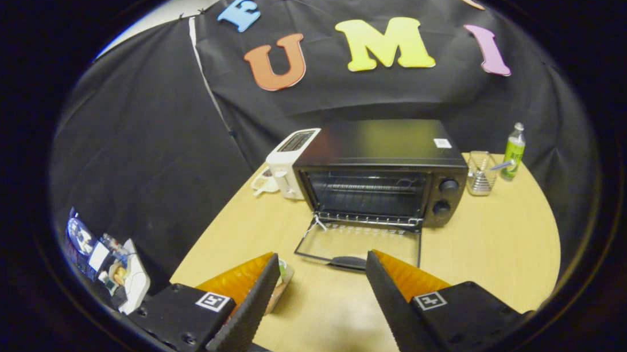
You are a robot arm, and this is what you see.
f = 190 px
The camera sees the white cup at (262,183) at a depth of 65.8 cm.
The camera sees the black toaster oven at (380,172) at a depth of 31.3 cm.
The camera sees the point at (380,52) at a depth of 50.1 cm.
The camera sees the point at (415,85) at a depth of 52.9 cm.
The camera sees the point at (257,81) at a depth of 72.8 cm.
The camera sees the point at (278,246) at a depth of 41.5 cm.
